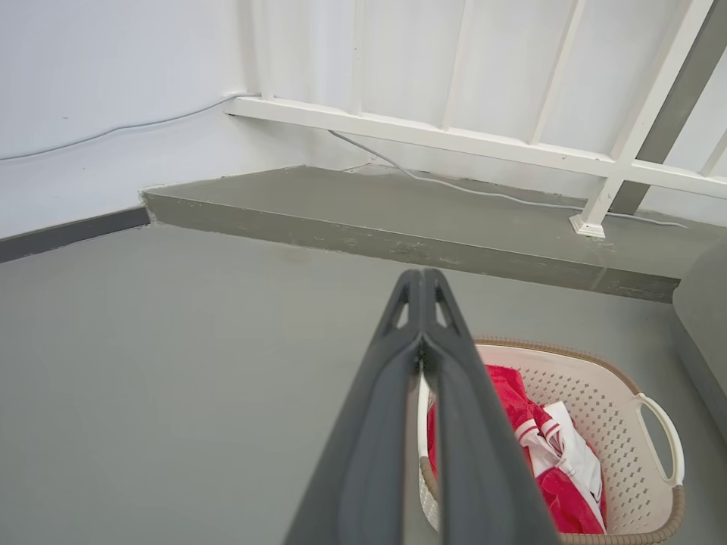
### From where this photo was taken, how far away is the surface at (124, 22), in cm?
Its depth is about 62.8 centimeters.

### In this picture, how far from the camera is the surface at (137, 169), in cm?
The camera is 78.6 centimeters from the surface at (137, 169).

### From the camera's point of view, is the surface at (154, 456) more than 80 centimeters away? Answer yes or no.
no

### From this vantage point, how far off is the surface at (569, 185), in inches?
Around 38.5 inches.

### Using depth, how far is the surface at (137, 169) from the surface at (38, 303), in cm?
About 30.0 centimeters apart.

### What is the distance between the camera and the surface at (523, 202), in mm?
Its depth is about 914 millimeters.

